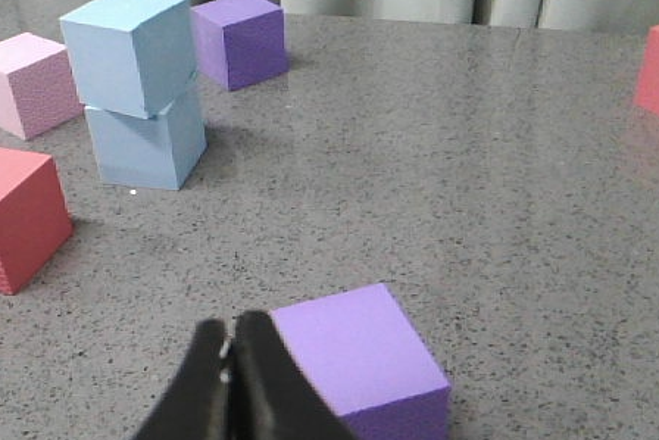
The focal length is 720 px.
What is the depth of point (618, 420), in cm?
31.7
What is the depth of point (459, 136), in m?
0.53
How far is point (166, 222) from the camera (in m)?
0.47
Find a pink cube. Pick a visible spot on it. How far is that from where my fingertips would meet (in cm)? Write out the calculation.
Where the fingertips would meet: at (246, 371), depth ≈ 11.7 cm
Pink cube: at (21, 75), depth ≈ 55.9 cm
Ahead = object depth − fingertip depth = 55.9 − 11.7 = 44.2 cm
Right of the fingertips ≈ -16.2 cm
Down from the fingertips ≈ -10.7 cm
Distance = √(ahead² + right² + down²) = √(44.2² + (-16.2)² + (-10.7)²) = 48.3 cm
